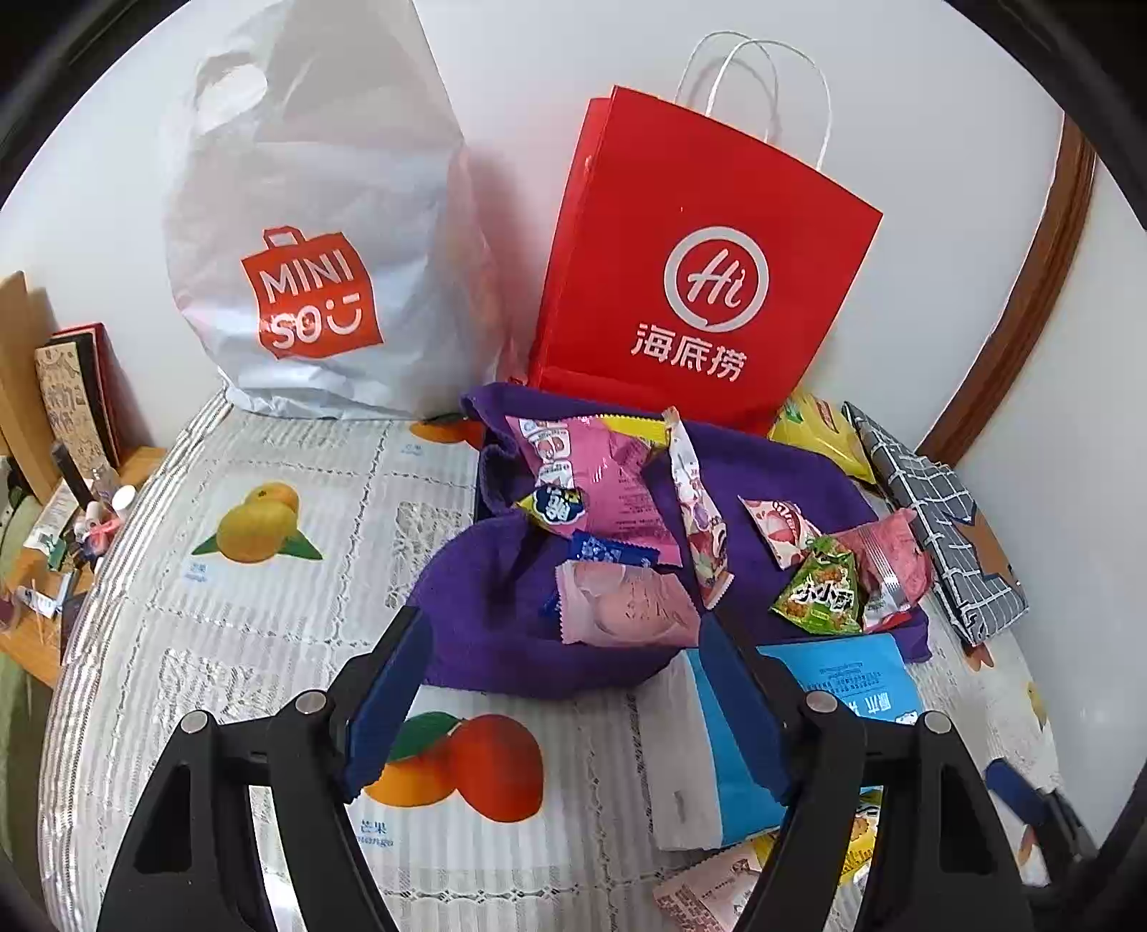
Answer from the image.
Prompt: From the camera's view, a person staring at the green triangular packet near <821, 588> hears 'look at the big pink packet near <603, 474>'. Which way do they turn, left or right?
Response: left

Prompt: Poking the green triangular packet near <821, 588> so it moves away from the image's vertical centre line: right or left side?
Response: left

